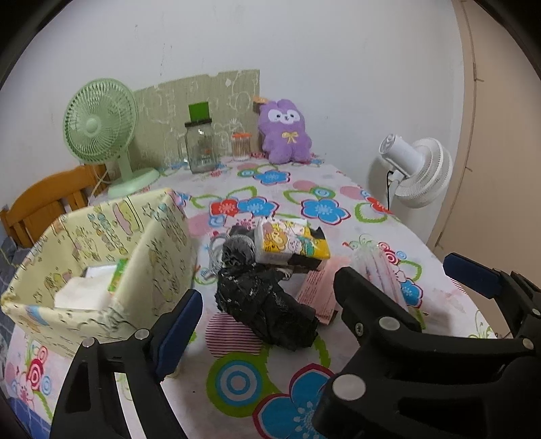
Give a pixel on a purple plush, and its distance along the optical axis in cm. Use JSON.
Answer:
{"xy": [286, 132], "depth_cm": 49.9}

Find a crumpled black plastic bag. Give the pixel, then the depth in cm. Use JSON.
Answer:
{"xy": [267, 304], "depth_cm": 16.1}

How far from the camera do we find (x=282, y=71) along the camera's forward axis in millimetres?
492

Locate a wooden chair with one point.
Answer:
(44,203)

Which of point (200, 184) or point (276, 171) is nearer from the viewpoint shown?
point (200, 184)

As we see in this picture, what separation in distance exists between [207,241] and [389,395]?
0.271 meters

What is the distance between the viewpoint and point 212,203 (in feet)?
1.192

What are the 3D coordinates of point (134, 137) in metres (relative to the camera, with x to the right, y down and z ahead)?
(-0.446, -0.319, 0.507)

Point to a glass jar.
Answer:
(201, 145)

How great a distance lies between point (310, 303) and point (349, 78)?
728 millimetres

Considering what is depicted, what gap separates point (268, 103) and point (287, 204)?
1.270 feet

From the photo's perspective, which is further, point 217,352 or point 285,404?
point 217,352

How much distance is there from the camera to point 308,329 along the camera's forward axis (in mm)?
152

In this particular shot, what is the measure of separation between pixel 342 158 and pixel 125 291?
778 mm

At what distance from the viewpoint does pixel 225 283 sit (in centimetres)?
18.3

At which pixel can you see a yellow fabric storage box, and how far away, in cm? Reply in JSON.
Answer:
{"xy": [101, 236], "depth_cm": 19.1}

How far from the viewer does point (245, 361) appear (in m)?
0.147

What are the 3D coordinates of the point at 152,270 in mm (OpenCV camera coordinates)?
(-80, 23, 121)

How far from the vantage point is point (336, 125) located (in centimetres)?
63.0

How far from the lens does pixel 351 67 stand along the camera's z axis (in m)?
0.498

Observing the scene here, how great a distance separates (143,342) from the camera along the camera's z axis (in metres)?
0.062

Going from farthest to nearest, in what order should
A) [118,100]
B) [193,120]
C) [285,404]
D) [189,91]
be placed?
[189,91] > [193,120] > [118,100] > [285,404]

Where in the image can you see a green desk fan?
(101, 125)
